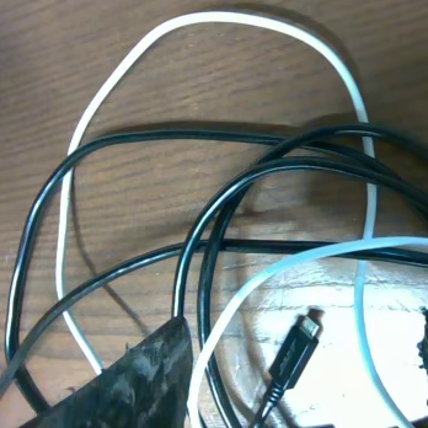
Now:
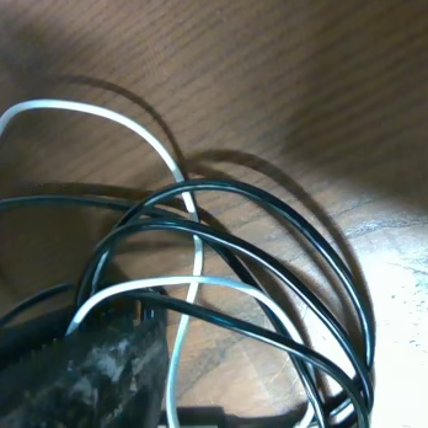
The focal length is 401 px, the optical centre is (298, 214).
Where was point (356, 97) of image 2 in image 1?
out of view
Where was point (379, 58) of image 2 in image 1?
out of view
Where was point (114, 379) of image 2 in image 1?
on the gripper
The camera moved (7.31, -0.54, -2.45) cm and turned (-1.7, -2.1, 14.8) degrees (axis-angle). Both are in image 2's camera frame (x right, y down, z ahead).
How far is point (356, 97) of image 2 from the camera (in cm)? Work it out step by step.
In image 1: out of view, so can't triangulate
Depth by eye: about 13.9 cm
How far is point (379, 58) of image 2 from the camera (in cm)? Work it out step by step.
In image 1: out of view, so can't triangulate
Depth by eye: about 13.4 cm
